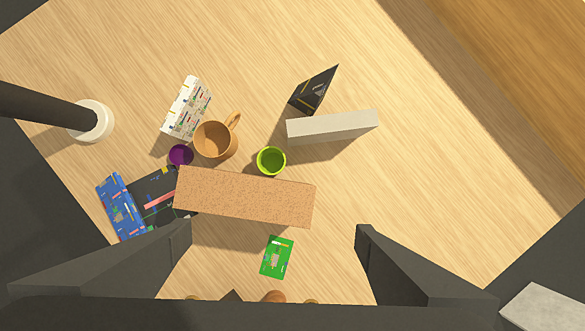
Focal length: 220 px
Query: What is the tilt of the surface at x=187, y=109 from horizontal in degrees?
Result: 90°.
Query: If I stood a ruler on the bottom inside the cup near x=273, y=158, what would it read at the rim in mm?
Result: 56 millimetres.
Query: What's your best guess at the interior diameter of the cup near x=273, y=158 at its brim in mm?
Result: 49 millimetres.
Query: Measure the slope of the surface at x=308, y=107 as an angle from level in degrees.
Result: 90°.
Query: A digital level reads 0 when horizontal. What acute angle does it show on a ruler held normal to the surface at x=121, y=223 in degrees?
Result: 66°.
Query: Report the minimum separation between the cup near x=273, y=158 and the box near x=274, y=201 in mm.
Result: 5 millimetres.
